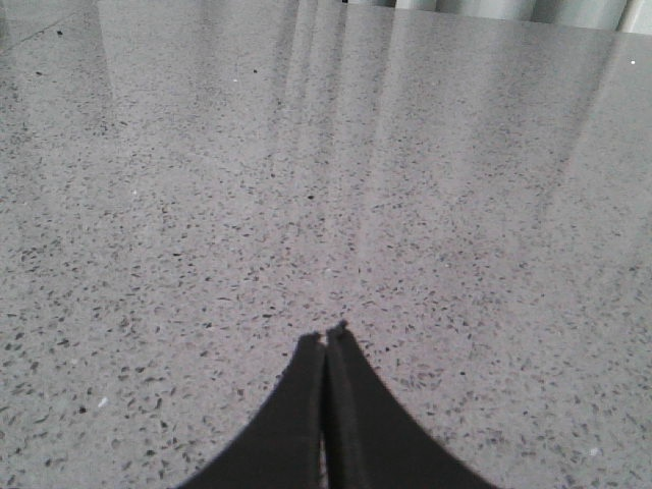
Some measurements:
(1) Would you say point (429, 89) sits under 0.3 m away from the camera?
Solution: Nope.
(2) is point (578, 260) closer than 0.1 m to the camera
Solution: Nope.
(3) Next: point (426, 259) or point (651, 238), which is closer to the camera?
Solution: Point (426, 259).
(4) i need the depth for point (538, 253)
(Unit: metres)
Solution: About 0.234 m.
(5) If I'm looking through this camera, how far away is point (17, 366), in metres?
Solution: About 0.156 m.
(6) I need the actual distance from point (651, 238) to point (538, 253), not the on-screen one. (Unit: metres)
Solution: About 0.069 m.
